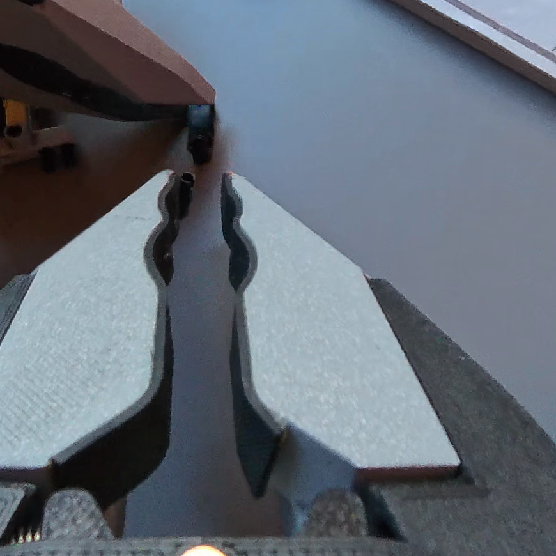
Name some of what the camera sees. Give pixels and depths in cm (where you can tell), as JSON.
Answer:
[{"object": "tiny black pin", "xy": [185, 190]}, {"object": "matt grey table", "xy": [419, 119], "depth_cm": 17.3}]

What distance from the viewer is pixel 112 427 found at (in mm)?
68

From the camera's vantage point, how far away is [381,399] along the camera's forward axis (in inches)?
3.07

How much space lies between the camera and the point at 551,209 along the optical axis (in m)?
0.163

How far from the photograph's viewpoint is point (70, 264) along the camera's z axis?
9.4cm

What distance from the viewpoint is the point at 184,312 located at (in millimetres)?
170

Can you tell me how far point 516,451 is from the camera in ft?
0.244

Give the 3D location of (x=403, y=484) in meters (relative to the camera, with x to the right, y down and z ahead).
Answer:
(0.014, 0.025, 0.069)

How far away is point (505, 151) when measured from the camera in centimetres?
16.7

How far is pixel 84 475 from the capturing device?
6.5 centimetres

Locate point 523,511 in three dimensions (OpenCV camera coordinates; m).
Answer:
(0.027, 0.026, 0.068)
